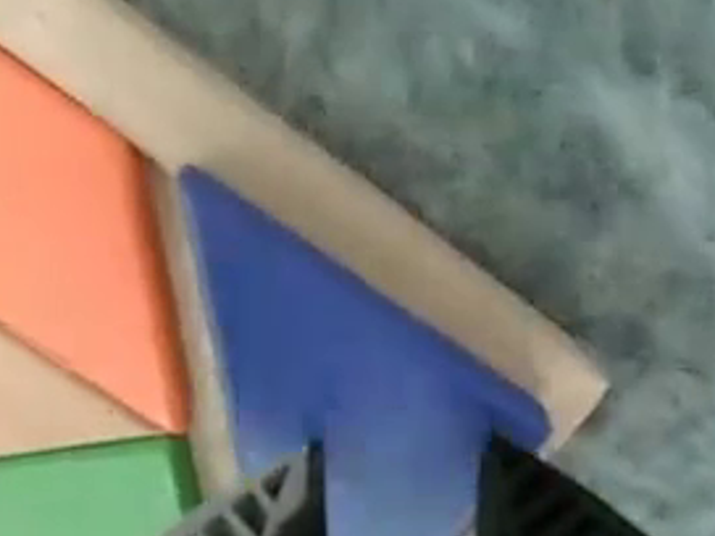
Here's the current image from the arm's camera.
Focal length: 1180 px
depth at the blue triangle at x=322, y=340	12.9 cm.
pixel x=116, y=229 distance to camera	13.1 cm.
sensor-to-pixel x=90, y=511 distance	14.1 cm.
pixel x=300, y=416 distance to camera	13.1 cm.
